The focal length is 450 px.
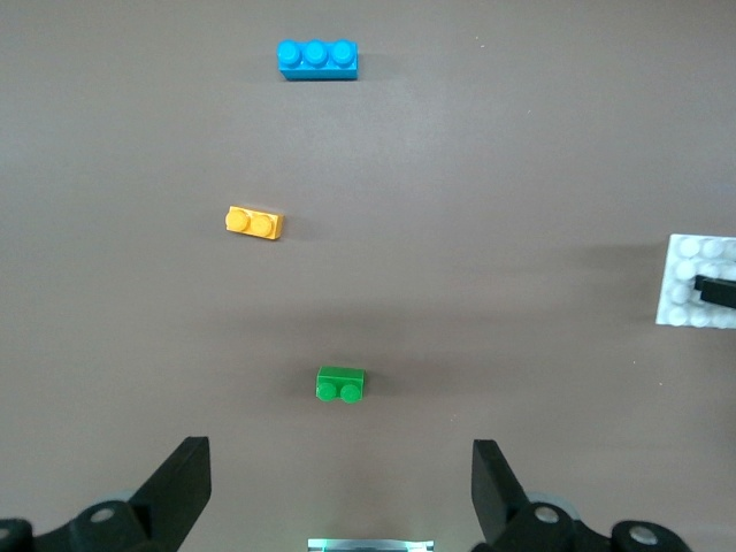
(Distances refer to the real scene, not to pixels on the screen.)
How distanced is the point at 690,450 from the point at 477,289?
0.41 meters

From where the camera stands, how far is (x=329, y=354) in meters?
0.64

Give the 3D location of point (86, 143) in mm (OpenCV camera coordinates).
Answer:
(-377, -183, 585)

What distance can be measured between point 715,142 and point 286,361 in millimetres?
650

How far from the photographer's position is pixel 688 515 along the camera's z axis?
0.68 meters

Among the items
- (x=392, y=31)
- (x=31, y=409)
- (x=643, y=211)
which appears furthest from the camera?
(x=31, y=409)

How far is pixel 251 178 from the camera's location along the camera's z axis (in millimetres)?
593

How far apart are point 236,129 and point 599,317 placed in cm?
56.0

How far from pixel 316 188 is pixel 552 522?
53.7 cm

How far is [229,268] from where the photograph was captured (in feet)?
2.02

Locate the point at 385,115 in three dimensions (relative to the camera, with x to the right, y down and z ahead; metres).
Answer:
(0.019, -0.215, 0.579)

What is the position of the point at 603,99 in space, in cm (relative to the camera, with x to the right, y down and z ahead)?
(30.0, -23.6, 57.3)

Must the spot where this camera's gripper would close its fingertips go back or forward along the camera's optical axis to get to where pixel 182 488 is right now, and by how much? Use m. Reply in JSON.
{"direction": "back", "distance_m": 0.036}

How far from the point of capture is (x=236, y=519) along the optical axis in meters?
0.68

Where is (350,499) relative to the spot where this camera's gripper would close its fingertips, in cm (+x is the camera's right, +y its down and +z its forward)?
(-2.2, 27.1, 51.2)

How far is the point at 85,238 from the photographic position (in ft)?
1.99

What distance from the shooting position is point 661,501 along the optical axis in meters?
0.67

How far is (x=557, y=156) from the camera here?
1.924 ft

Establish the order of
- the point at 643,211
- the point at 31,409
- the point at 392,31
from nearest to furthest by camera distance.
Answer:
the point at 392,31 → the point at 643,211 → the point at 31,409

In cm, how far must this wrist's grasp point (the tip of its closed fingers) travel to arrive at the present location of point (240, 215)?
44.4

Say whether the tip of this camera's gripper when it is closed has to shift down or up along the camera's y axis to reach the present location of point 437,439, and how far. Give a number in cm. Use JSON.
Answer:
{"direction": "down", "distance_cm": 17.3}

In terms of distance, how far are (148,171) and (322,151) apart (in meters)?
0.23

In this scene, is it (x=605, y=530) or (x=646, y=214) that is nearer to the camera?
(x=646, y=214)

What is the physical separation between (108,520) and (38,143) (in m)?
0.66

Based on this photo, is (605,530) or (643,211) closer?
(643,211)

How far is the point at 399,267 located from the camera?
2.011 feet

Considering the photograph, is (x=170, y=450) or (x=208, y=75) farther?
(x=170, y=450)
